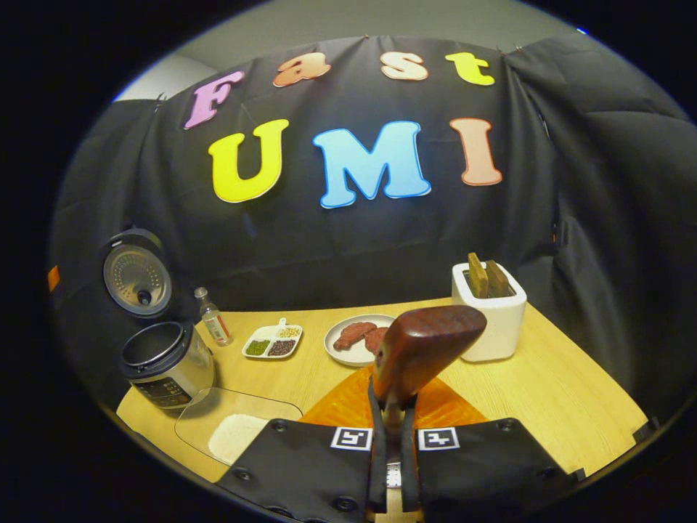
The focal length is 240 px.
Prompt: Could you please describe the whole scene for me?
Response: A gripper is holding a dark wooden handle over a light wooden table set with a rice cooker, a small bottle, a divided dish, a plate of food and a white toaster. Behind the table hangs a black cloth with colourful letters spelling "Fast UMI".

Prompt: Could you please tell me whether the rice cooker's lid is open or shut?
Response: The rice cooker's lid is open.

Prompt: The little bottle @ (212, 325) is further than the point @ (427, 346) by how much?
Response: ~50.7 cm

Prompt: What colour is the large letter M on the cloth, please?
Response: Blue

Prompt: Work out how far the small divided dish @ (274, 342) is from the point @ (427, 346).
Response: ~60.6 cm

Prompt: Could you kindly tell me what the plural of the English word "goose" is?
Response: The plural of "goose" is "geese".

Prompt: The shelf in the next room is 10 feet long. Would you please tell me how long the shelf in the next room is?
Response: 10 feet

